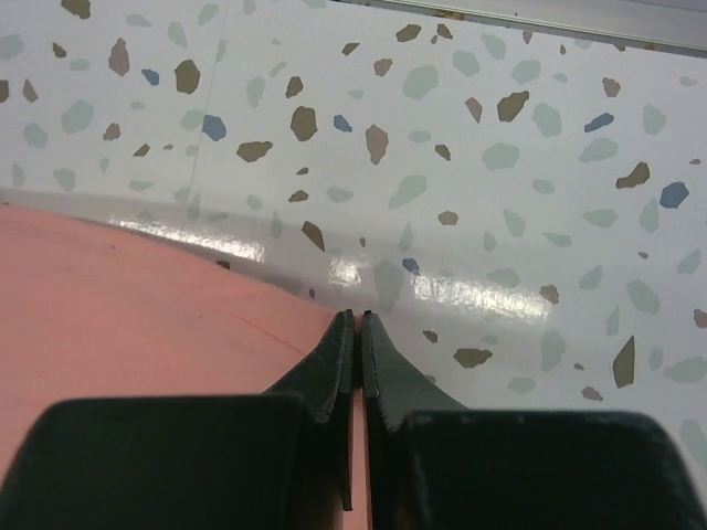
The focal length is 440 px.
Please tell me the depth of the salmon cloth at (134, 320) as seen from the camera. I need it in m. A rough figure will do. Digits only.
=> 0.22
What's the spatial distance between the salmon cloth at (134, 320) and the spot at pixel (379, 46) (m)? A rough figure will do. Digits only.
=> 0.19
What depth would a depth sensor at the camera report for the spot at pixel (281, 243) (m)? A rough figure will do. Digits only.
=> 0.23
